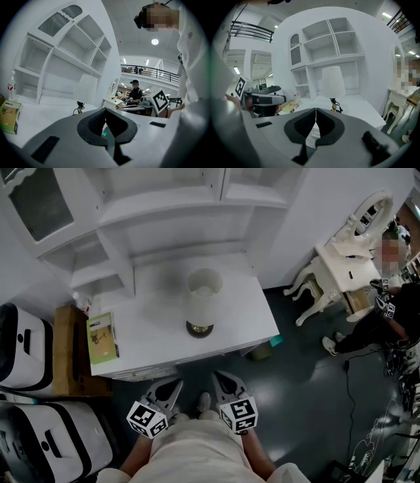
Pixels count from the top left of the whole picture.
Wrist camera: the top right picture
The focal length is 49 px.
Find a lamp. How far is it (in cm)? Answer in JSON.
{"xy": [333, 81], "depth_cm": 26.2}
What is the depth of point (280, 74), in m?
1.248
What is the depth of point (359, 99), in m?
0.490
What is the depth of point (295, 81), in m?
0.800
